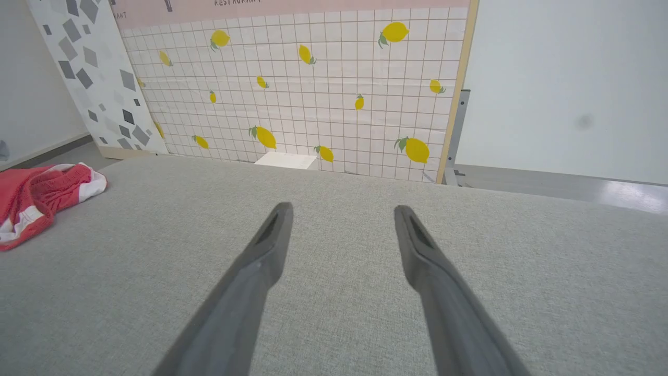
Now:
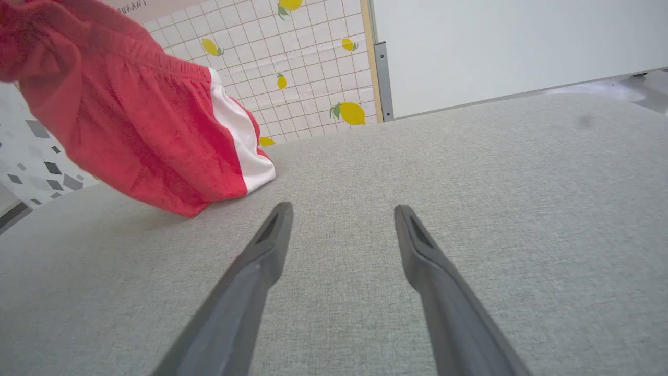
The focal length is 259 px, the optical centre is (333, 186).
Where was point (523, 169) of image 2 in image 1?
[616, 305]
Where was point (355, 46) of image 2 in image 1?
[442, 89]
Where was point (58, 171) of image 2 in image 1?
[132, 121]
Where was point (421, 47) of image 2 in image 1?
[505, 104]
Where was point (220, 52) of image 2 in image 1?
[312, 61]
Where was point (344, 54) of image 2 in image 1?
[429, 94]
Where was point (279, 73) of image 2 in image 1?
[360, 95]
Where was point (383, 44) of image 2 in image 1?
[467, 91]
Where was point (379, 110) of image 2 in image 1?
[445, 154]
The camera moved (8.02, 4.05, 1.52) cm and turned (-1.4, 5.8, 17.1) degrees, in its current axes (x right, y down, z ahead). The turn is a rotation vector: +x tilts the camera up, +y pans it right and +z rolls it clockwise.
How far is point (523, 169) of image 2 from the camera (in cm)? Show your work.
In image 1: (616, 305)
Lens distortion: too large to triangulate
Depth by eye ≈ 23.3 cm
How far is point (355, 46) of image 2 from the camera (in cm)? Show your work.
In image 1: (442, 89)
Lens distortion: small
With the camera's turn undone = (442, 89) rotated by (1.4, -5.8, -17.1) degrees = (381, 61)
Shift in x = 381 - 355 = 26 px
Pixels from centre = 381 - 333 = 48 px
Depth = (focal length * move right - pixels from centre * move ahead) / shift = (259 * 8.02 - 48 * 1.52) / 26 = (2077.18 - 72.96) / 26 = 2004.22 / 26 = 77.1 cm
